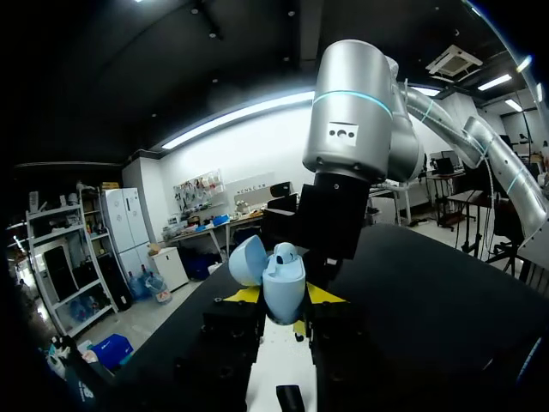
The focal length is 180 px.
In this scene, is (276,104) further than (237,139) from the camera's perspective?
No

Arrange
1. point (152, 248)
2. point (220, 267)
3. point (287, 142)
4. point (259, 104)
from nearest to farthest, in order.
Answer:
point (220, 267)
point (152, 248)
point (259, 104)
point (287, 142)

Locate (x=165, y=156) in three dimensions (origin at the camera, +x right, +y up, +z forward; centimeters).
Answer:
(-272.0, 133.4, 324.9)

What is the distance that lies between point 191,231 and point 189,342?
2.993m

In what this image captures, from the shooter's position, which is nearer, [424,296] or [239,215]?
[424,296]

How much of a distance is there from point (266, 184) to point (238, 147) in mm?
896

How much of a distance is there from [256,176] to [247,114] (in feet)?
3.760

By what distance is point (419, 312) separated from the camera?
184 mm

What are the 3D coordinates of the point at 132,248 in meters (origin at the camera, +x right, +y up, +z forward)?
(-2.670, -0.560, 2.242)

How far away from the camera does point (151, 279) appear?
5.867 ft

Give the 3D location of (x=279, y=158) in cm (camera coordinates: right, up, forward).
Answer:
(-13.8, 99.7, 302.6)

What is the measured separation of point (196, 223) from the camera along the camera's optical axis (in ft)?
10.482

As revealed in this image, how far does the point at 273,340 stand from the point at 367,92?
0.328 m

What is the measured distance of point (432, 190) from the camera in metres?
2.709

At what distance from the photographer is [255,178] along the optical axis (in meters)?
3.092

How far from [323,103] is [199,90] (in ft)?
11.611

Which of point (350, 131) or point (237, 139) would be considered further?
point (237, 139)

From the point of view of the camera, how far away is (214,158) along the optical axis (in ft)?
10.297

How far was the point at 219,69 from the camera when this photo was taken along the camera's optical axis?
2.064 metres

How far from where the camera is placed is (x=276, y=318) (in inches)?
3.81

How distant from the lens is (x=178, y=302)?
184.0 cm

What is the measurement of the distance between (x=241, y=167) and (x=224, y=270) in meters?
2.798

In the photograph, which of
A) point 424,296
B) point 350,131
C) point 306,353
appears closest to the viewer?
point 350,131
